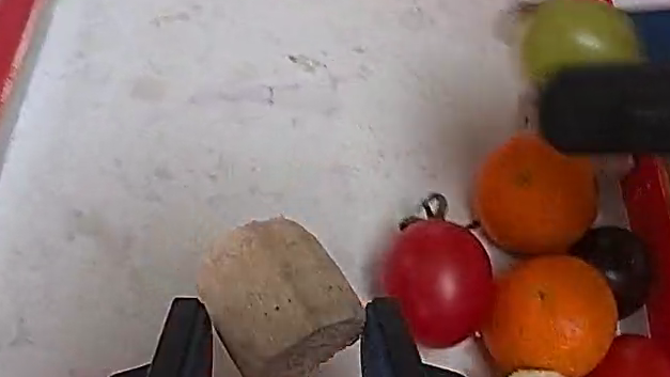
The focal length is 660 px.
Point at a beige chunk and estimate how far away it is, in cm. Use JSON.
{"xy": [278, 317], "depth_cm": 10.6}
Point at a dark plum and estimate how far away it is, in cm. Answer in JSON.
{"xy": [617, 268], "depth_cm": 16.8}
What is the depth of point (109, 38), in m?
0.210
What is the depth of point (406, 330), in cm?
10.5
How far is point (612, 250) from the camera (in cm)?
17.1
